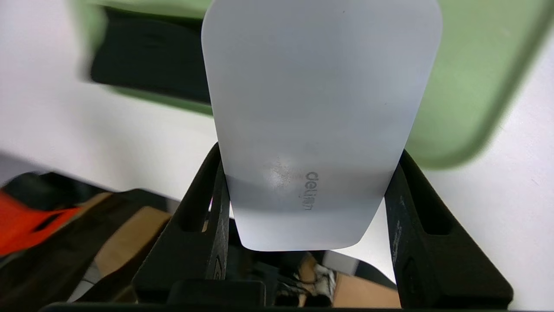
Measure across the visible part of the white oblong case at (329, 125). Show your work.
True size: about 7.0 cm
Edges: (215, 125), (412, 125)
Size in the image = 412 - 215 = 197 px
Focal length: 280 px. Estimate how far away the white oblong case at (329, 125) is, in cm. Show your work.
Depth = focal length * true size / size in the image = 280 * 7.0 / 197 = 9.9 cm
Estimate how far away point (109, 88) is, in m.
0.326
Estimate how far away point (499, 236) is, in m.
0.256
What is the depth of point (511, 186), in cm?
23.4
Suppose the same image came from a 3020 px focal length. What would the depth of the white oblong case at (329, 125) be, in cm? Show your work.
Depth = focal length * true size / size in the image = 3020 * 7.0 / 197 = 107.3 cm
